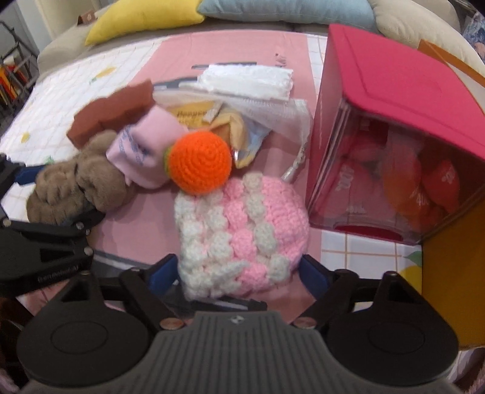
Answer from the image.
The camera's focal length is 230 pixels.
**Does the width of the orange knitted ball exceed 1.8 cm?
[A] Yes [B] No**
A

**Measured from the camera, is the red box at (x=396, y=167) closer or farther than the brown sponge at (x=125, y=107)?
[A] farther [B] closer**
B

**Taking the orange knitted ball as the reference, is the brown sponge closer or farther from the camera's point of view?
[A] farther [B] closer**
A

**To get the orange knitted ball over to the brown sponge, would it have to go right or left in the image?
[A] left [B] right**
A

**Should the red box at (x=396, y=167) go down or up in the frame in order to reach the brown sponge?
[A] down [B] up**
B

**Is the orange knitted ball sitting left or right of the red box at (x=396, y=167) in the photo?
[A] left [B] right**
A

